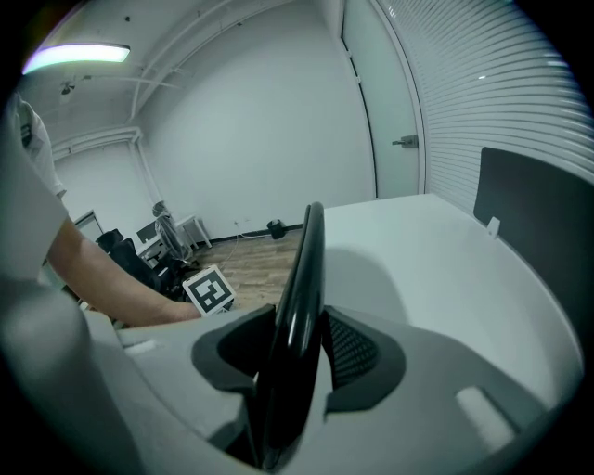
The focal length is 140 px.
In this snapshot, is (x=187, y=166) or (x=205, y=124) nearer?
(x=205, y=124)

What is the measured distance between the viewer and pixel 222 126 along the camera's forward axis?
1.536 meters

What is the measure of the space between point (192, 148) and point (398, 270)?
9.458ft

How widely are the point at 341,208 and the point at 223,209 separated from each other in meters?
2.216

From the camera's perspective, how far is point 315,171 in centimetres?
170.1

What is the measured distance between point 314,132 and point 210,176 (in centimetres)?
172.3

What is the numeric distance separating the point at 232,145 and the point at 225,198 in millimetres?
853

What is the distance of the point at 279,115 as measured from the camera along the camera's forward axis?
139.5cm

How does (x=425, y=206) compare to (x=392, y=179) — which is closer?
(x=425, y=206)

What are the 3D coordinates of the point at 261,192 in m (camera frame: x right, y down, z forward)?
(-0.554, -0.664, 1.983)

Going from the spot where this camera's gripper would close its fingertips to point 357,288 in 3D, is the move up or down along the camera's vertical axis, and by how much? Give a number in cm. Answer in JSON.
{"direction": "down", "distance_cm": 5.5}

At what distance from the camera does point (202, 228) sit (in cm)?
254.7

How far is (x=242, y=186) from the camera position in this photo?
6.497 ft

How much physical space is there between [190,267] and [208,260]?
336 mm

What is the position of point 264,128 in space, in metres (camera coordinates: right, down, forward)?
(-0.431, -1.391, 1.503)

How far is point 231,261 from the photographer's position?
1938 millimetres

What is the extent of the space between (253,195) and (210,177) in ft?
2.743

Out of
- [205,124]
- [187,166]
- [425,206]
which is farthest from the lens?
[187,166]

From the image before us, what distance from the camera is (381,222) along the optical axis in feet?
1.498

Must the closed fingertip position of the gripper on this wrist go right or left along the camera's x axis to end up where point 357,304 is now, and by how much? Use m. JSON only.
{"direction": "right", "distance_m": 0.121}

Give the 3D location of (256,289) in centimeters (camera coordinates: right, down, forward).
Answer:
(-43.1, 53.7, 135.3)

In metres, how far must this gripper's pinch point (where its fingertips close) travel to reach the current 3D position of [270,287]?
1.350

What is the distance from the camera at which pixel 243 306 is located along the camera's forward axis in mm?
1202

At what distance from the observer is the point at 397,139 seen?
2.420 ft

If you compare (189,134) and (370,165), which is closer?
(370,165)

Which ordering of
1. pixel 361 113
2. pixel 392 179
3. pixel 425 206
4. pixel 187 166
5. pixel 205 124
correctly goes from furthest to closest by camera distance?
pixel 187 166
pixel 205 124
pixel 361 113
pixel 392 179
pixel 425 206

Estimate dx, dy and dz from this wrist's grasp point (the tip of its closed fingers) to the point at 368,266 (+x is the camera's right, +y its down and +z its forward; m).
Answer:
(0.176, 0.018, 0.209)
